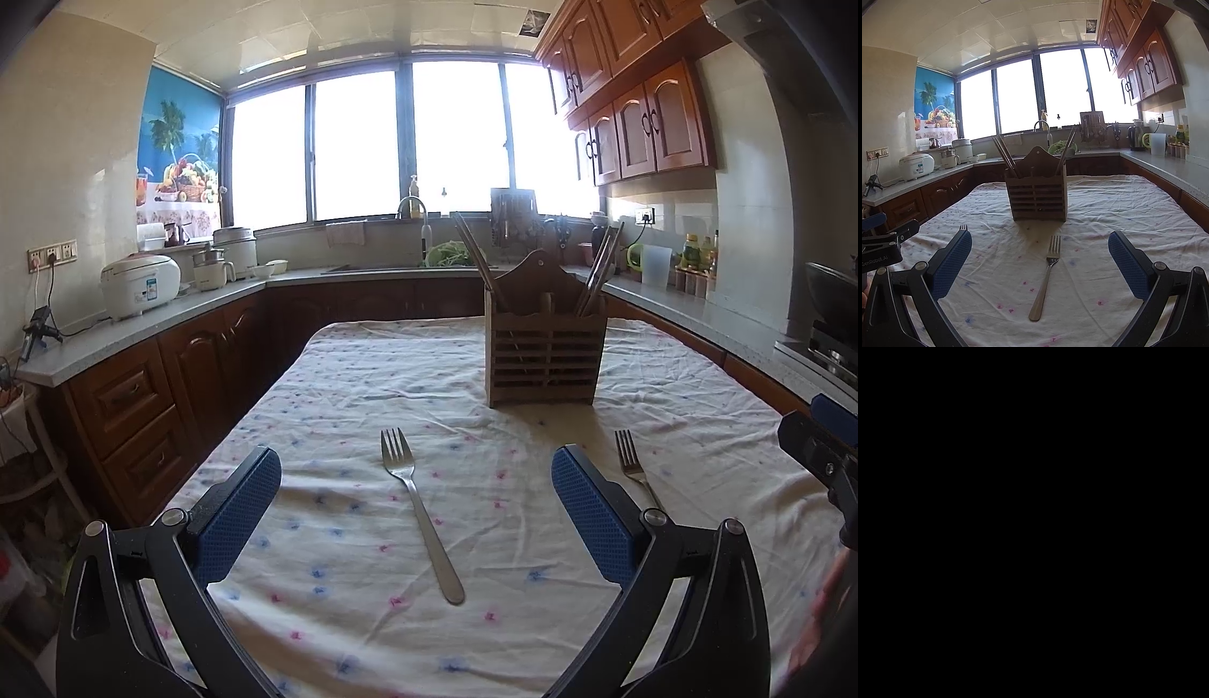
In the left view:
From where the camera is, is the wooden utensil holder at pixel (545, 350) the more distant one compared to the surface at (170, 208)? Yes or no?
No

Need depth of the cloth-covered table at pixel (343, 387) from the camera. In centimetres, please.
45.8 cm

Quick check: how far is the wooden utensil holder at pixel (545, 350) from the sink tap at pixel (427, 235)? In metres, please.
1.496 m

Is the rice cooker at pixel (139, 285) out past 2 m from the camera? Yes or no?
No

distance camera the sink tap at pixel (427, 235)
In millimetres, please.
1720 mm

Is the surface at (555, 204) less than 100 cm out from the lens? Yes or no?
No

